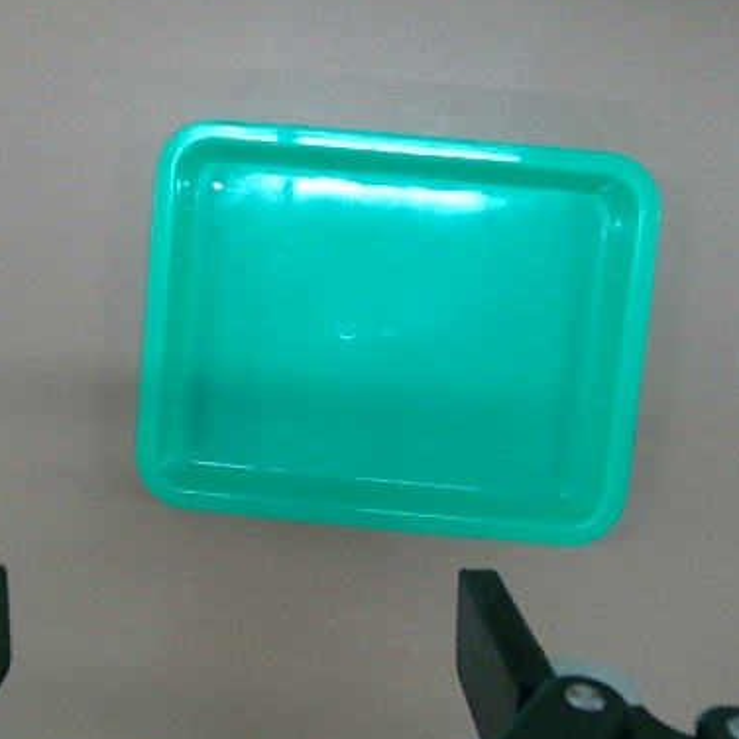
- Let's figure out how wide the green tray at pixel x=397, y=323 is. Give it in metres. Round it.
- Roughly 0.33 metres
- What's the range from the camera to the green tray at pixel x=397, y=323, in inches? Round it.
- Roughly 21 inches
